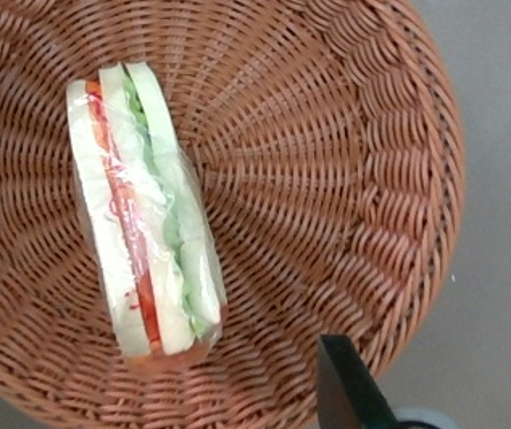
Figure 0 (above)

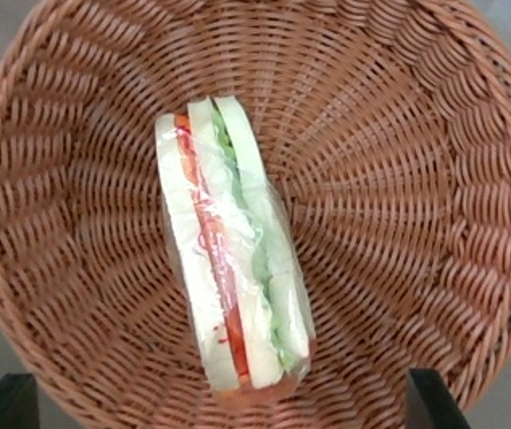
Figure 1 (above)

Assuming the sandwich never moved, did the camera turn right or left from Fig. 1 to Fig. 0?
Right.
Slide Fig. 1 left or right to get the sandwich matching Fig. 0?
Left.
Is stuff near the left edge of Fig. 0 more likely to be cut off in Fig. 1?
No.
